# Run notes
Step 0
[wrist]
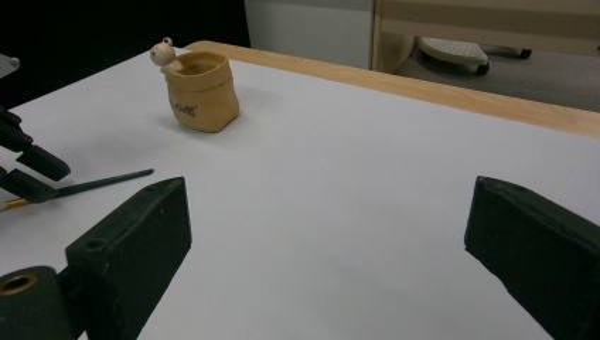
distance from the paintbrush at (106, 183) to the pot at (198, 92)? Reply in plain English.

Straight-line distance, the paintbrush at (106, 183) to the pot at (198, 92): 13.7 cm.

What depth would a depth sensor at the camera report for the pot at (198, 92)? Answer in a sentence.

The camera is separated from the pot at (198, 92) by 34.2 cm.

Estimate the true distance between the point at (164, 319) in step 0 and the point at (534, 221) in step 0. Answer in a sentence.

The segment joining the point at (164, 319) in step 0 and the point at (534, 221) in step 0 has a length of 22.1 cm.

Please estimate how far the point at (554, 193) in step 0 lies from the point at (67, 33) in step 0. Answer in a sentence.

The vector from the point at (554, 193) in step 0 to the point at (67, 33) in step 0 has a length of 124.3 cm.

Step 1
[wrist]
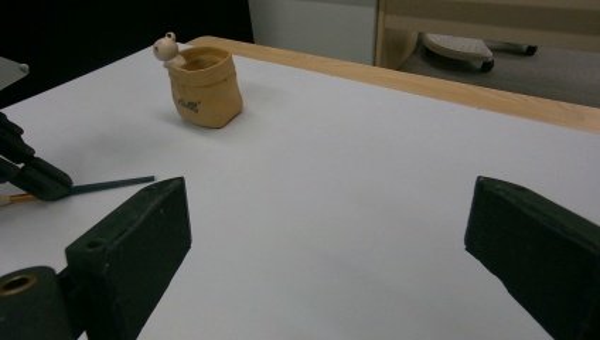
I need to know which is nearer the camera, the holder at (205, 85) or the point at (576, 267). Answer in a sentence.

From the camera's viewpoint, the closer of the holder at (205, 85) and the point at (576, 267) is the point at (576, 267).

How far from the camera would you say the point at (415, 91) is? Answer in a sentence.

In camera coordinates, the point at (415, 91) has a depth of 43.4 cm.

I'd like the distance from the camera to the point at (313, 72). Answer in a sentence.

The distance from the camera to the point at (313, 72) is 46.6 cm.

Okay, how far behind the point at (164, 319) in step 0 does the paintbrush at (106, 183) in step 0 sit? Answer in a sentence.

The camera's distance to the paintbrush at (106, 183) in step 0 is greater than its distance to the point at (164, 319) in step 0 by 11.1 cm.

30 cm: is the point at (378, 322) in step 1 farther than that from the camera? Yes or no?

no

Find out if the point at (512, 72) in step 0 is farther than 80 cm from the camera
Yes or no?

yes

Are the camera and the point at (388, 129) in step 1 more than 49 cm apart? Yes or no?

no

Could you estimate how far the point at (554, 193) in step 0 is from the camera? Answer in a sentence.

The point at (554, 193) in step 0 lies at roughly 26.3 cm from the camera.

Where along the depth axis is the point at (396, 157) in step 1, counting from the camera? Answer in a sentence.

The estimated depth of the point at (396, 157) in step 1 from the camera is 30.9 cm.

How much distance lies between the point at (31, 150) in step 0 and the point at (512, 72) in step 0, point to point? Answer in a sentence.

A string stretched from the point at (31, 150) in step 0 to the point at (512, 72) in step 0 would measure 205.4 cm.

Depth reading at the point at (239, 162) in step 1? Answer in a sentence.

The image puts the point at (239, 162) in step 1 at a depth of 32.4 cm.

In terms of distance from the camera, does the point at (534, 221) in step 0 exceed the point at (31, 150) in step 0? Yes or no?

no

